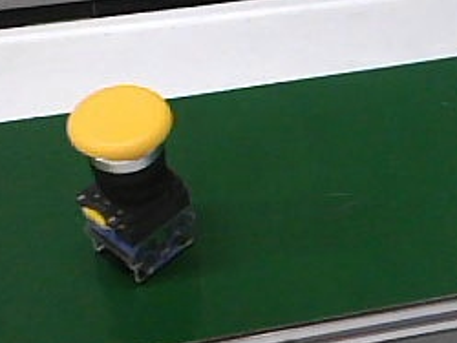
> What's the yellow cap at (123, 121)'s width?
1.5 inches
